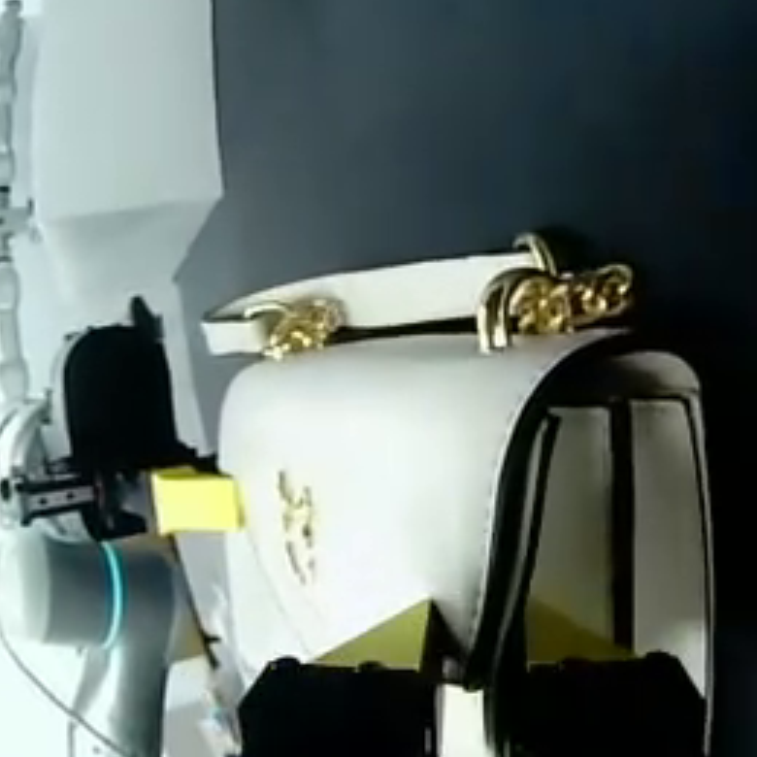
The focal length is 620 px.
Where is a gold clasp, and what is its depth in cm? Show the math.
Position in the image: (537, 301)
Edges: (477, 301), (621, 265)
Apparent span = √((621 - 477)² + (301 - 265)²) = 148 px
Physical span ≈ 3.2 cm
Distance from the camera = focal length × physical span / apparent span = 620 × 3.2 / 148 = 13.4 cm
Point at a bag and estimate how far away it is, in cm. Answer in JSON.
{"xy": [452, 435], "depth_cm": 11.2}
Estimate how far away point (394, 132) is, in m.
0.20
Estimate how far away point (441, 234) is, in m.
0.18
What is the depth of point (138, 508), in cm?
27.7
